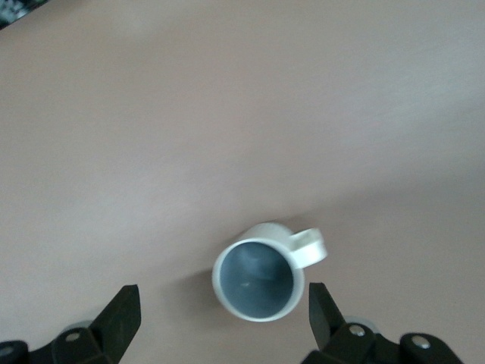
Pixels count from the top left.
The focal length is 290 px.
<question>Right or left: which way to slide the gripper toward the cup?
A. right
B. left</question>
<answer>A</answer>
<question>What distance along the pointing axis separates the jaws from the cup?
A. 9.7 inches
B. 6.4 inches
C. 14.8 inches</question>
<answer>B</answer>
